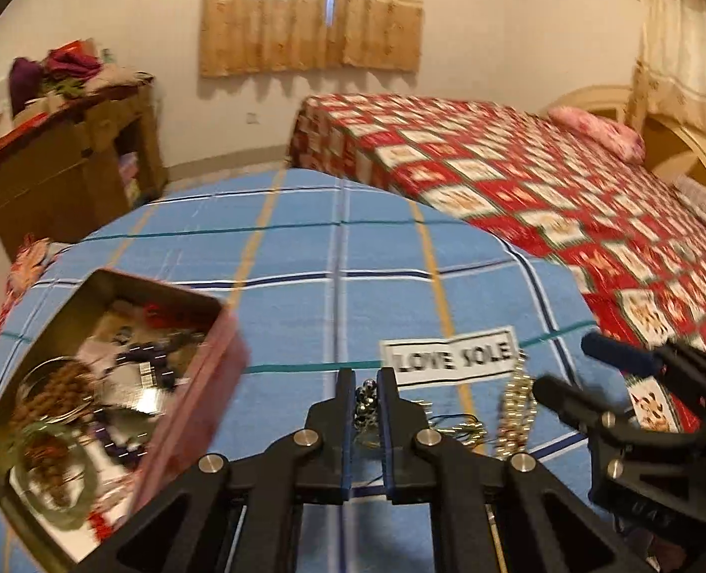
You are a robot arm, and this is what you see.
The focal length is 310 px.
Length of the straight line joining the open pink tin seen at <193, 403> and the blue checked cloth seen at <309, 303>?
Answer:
11.5cm
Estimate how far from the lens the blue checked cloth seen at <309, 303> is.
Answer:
22.4cm
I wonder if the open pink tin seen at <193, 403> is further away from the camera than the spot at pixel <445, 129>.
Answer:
no
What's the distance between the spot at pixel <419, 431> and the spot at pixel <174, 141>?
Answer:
229.0cm
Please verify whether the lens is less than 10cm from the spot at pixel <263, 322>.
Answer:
no
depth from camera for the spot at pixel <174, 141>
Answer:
169.0cm
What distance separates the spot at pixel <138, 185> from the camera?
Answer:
145.7cm
